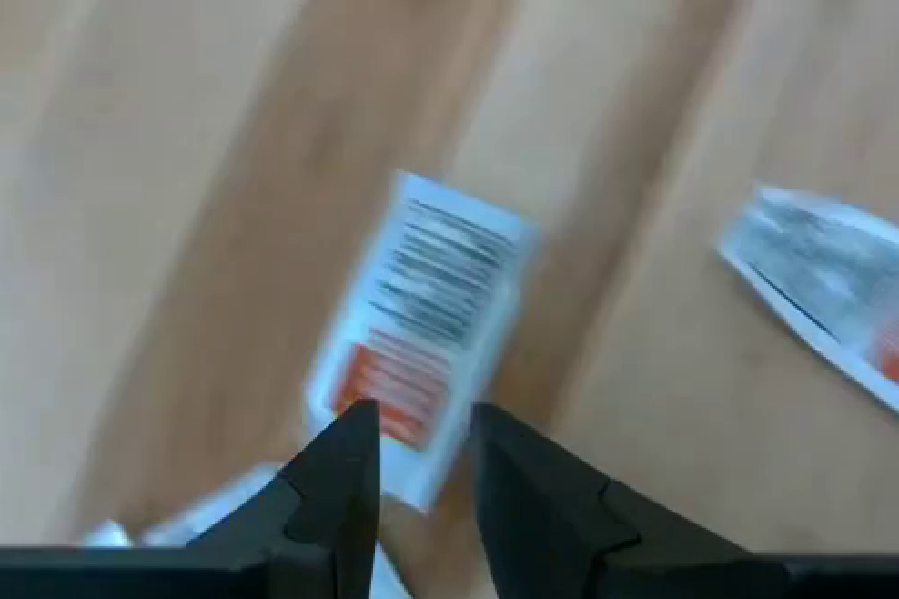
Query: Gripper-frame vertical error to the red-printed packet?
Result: 0.014 m up
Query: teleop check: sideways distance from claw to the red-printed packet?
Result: 0.002 m left
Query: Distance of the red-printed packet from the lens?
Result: 0.122 m
